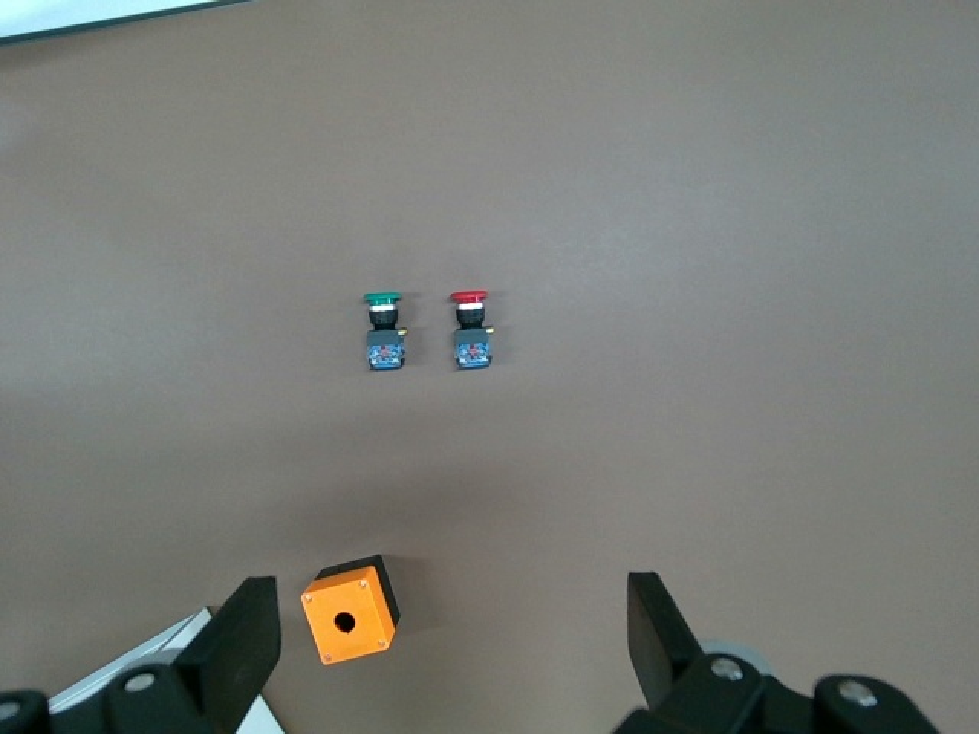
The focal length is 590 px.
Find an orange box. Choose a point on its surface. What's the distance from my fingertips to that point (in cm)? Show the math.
Where the fingertips would meet: at (454, 584), depth ≈ 16.4 cm
Orange box: at (348, 603), depth ≈ 59.6 cm
Ahead = object depth - fingertip depth = 59.6 - 16.4 = 43.2 cm
Right of the fingertips ≈ -13.6 cm
Down from the fingertips ≈ 17.7 cm
Total distance = sqrt(ahead^2 + right^2 + down^2) = sqrt(43.2^2 + (-13.6)^2 + 17.7^2) = 48.6 cm
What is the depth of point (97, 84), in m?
0.622
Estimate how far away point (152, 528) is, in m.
0.663
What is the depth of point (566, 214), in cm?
61.1
